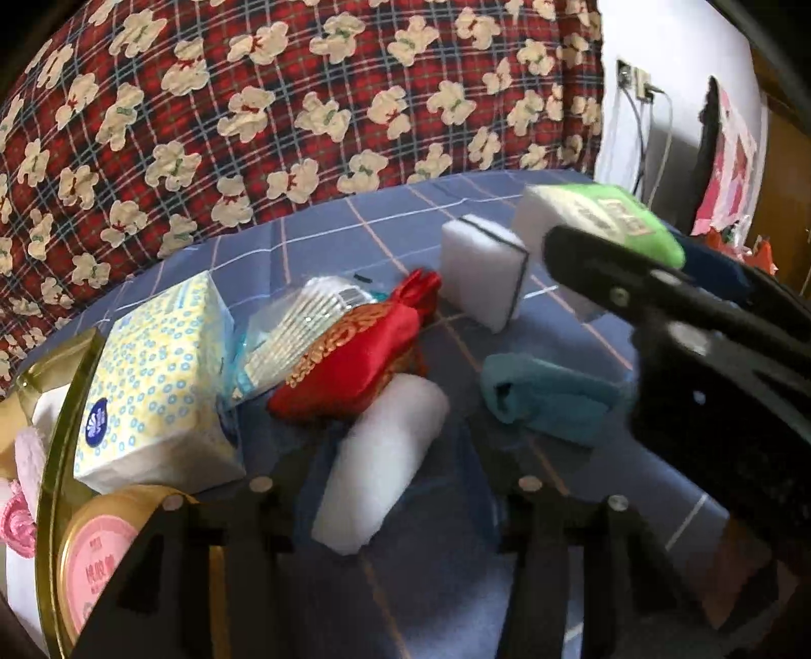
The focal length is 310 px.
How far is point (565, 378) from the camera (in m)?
0.127
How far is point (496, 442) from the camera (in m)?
0.137
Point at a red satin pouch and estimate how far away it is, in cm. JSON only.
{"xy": [353, 360], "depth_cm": 12.2}
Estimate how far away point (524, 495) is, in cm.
6.6
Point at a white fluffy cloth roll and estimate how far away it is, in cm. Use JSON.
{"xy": [381, 454], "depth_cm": 10.7}
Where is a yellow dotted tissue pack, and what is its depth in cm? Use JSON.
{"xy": [153, 426], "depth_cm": 9.5}
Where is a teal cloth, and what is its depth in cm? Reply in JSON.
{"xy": [564, 403], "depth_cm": 12.6}
